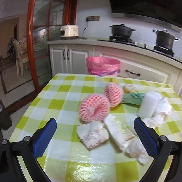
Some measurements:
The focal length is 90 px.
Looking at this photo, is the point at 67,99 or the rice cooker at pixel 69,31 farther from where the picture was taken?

It's the rice cooker at pixel 69,31.

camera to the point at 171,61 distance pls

44.0 cm.

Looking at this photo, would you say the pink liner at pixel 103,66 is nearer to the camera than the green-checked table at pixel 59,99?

No.

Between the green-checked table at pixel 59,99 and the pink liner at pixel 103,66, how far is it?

Roughly 33.1 cm in a straight line.

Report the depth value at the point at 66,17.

122.9 cm or so.

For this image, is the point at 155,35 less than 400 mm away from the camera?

No.

